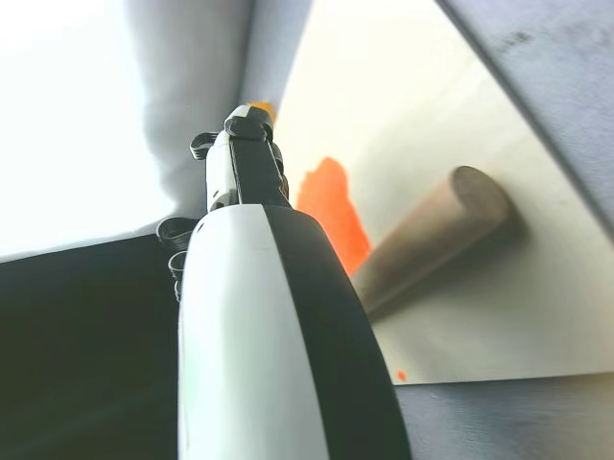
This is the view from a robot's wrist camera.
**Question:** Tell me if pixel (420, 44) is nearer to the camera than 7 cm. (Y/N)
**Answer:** N

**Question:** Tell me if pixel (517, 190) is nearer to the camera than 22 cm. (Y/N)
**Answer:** Y

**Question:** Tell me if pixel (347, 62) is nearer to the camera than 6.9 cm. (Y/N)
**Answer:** N

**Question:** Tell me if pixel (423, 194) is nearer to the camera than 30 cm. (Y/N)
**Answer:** Y

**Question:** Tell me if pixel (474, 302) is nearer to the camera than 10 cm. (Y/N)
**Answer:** N

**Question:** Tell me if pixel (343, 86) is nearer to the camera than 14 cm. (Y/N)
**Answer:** N

